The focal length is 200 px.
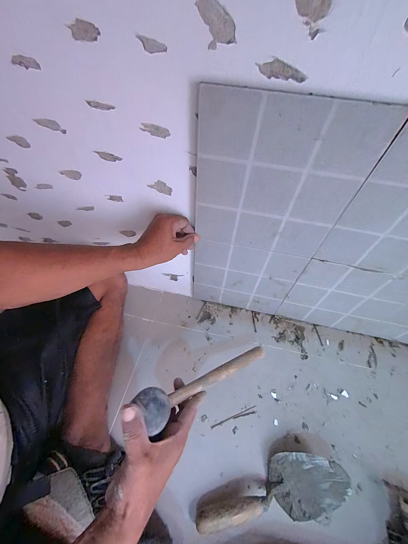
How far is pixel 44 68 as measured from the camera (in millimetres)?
285

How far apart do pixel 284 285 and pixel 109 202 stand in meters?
0.45

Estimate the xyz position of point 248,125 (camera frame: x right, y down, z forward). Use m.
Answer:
(0.060, -0.198, 0.273)

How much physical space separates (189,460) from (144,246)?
0.43 meters

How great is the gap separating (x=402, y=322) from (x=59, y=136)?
0.85 metres

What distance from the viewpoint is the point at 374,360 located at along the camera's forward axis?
54.2cm

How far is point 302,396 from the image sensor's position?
484 mm

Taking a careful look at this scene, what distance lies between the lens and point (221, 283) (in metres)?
0.54

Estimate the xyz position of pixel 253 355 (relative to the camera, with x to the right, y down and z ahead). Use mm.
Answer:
(104, 176, 425)

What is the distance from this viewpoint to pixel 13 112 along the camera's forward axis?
33.9 cm

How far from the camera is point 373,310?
493 mm

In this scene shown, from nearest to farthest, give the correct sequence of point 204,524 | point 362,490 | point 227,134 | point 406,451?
1. point 227,134
2. point 204,524
3. point 362,490
4. point 406,451

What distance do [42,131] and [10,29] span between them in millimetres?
120

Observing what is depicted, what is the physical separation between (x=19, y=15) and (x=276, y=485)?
0.82 metres

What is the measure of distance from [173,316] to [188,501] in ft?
1.23

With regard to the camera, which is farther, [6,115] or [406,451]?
[406,451]

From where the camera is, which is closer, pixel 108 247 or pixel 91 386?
pixel 108 247

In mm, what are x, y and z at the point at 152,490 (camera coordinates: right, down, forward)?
(-60, 255, 236)

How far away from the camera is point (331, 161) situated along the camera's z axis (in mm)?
281

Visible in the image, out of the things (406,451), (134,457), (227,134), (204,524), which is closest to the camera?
(134,457)

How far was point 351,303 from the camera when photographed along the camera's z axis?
49.2 cm

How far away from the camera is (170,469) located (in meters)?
0.26

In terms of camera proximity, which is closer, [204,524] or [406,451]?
[204,524]
